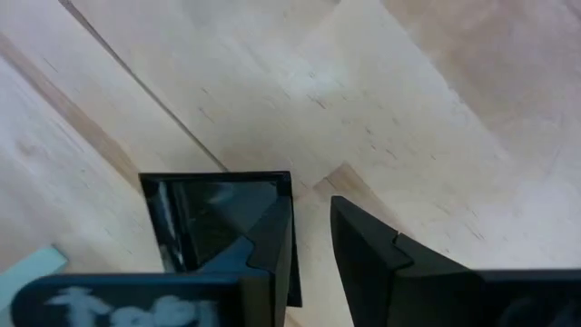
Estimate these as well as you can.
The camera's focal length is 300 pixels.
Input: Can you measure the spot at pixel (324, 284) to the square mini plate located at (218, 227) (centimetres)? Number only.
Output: 6
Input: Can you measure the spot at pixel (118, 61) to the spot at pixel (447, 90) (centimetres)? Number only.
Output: 13
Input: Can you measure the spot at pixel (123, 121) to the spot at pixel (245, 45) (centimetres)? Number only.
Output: 7
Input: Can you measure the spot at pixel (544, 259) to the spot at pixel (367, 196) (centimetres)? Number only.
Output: 7
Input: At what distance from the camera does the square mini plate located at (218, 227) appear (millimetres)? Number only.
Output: 138
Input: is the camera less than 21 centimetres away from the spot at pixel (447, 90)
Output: yes
